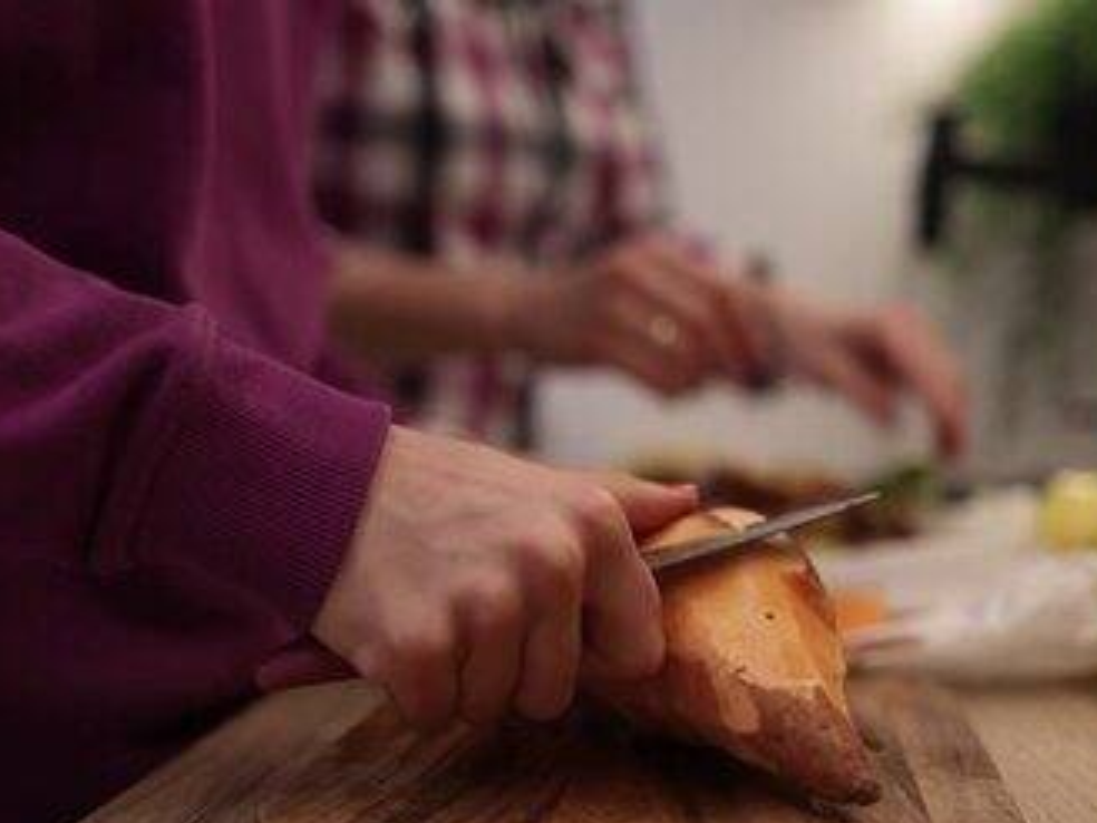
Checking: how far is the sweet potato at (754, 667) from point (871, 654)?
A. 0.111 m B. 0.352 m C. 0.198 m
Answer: B.
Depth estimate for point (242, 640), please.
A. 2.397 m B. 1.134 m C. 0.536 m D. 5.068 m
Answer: B.
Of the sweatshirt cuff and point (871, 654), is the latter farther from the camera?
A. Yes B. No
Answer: A.
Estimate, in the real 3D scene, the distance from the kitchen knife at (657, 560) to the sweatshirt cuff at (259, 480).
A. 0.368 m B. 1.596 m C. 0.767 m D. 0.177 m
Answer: D.
